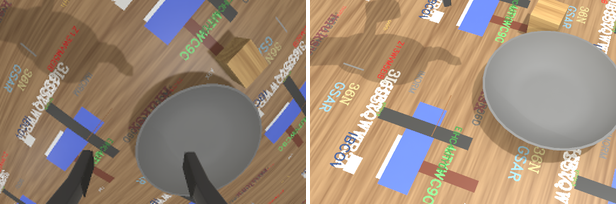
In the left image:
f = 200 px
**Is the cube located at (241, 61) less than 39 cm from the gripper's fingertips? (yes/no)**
Yes

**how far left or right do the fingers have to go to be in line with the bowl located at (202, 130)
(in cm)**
Right 9.2 cm

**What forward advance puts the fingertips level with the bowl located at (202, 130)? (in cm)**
14.6 cm

